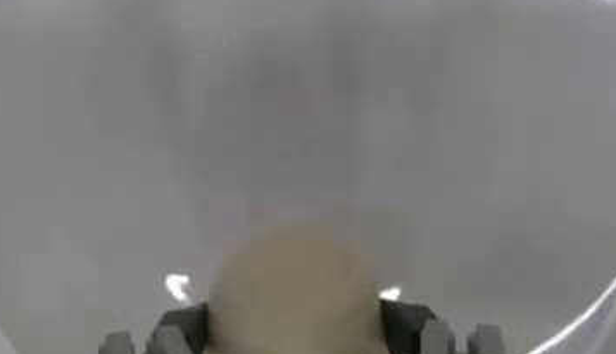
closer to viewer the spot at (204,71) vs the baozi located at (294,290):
The baozi located at (294,290).
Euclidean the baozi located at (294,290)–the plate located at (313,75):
10.2 centimetres.
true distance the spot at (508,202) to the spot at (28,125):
22.4 centimetres.
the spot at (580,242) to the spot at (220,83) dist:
18.7 centimetres.
